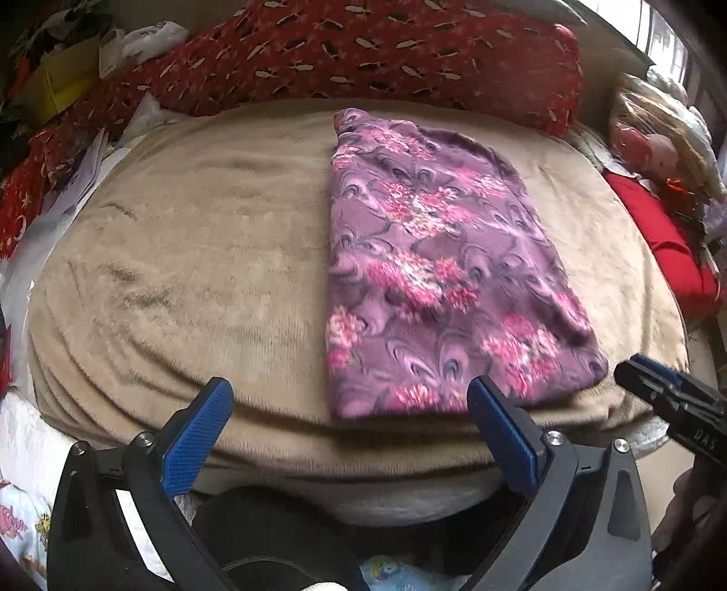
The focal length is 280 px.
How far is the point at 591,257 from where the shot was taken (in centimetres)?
26.6

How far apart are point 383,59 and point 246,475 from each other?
2.192ft

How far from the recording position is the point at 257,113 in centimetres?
41.0

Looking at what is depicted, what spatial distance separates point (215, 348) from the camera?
0.205 metres

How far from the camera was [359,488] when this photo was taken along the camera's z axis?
0.591ft

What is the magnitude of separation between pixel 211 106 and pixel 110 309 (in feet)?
1.666

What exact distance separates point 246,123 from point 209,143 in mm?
75

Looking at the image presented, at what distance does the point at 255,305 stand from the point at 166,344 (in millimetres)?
90

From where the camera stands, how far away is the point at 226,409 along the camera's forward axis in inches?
4.02

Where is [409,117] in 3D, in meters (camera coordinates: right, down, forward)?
(0.099, -0.311, 0.404)

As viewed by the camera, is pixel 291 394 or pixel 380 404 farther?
pixel 291 394

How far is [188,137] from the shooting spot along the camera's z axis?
38.7 centimetres

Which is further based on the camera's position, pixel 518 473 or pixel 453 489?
pixel 453 489

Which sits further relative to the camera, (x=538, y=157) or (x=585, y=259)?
(x=538, y=157)

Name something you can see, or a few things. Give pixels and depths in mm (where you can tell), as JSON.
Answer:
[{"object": "tan fuzzy blanket", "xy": [191, 255], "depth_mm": 252}, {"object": "purple flowery cloth", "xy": [436, 268], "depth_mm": 208}, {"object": "red cloth", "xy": [659, 241]}]

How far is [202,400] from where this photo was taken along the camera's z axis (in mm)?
87

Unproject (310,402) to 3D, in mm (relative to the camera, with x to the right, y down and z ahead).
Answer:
(-29, 72, 183)

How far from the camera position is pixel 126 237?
269 mm
